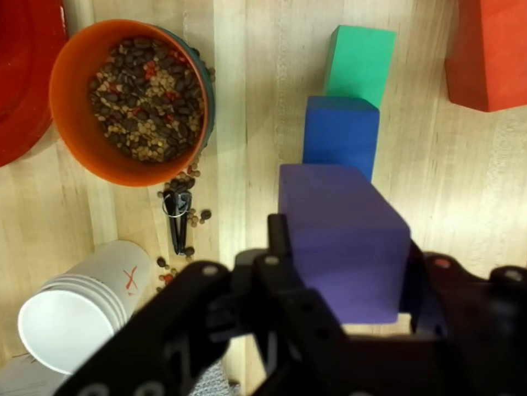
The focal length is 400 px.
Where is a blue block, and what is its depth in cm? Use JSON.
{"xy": [342, 119], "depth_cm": 20.0}
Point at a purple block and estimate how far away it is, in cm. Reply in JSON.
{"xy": [349, 231], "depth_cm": 12.7}
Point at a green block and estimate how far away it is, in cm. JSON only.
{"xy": [362, 45], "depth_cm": 25.7}
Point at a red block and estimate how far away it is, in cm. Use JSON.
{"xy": [495, 62], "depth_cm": 25.2}
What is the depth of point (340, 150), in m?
0.20
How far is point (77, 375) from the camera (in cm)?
7.9
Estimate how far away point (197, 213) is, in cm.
39.3
